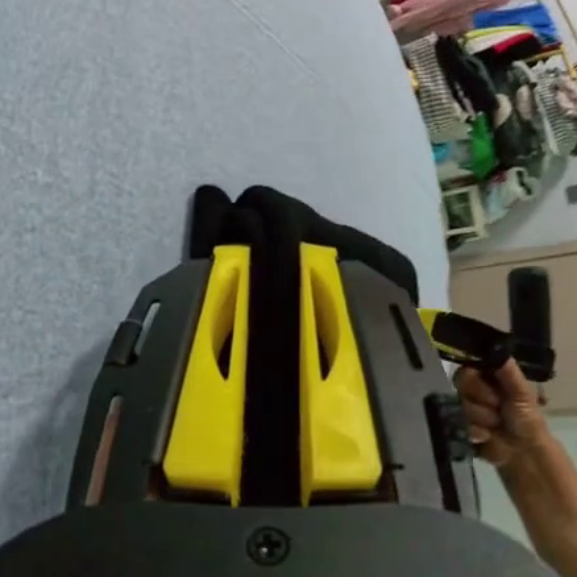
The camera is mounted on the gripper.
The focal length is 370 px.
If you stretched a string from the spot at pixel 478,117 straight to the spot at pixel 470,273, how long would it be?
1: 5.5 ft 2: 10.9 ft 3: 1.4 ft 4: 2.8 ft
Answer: 4
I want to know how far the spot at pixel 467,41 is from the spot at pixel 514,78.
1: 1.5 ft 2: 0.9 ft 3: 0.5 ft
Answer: 2
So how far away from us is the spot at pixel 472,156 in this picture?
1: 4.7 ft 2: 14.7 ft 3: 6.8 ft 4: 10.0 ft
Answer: 1
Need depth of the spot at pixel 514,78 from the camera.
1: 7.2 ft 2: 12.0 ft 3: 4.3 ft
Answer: 3
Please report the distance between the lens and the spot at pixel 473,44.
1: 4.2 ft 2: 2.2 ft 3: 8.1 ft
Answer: 1
